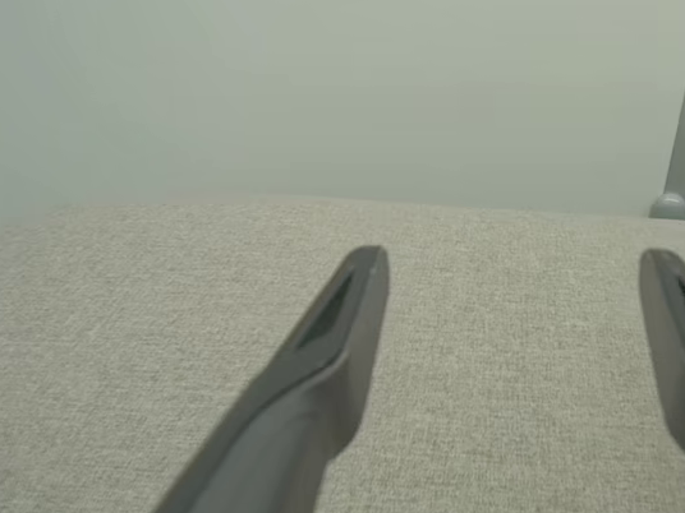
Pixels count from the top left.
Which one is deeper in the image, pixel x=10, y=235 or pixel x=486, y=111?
pixel x=486, y=111
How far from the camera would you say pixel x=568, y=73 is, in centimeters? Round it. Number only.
60
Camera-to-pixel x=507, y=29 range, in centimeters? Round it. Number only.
59
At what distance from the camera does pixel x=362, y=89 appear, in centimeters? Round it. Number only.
67
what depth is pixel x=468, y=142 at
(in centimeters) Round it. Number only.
67
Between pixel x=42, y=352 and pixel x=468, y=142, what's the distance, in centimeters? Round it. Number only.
48
